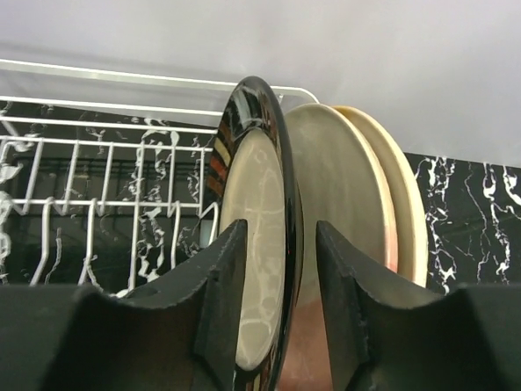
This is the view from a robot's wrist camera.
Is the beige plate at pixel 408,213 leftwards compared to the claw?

No.

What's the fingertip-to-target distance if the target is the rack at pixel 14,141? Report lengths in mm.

332 mm.

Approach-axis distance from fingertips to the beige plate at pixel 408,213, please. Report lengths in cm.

2.0 cm.

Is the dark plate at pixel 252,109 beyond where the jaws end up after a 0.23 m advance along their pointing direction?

No.

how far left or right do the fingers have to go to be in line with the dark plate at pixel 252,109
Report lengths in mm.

Left 19 mm.

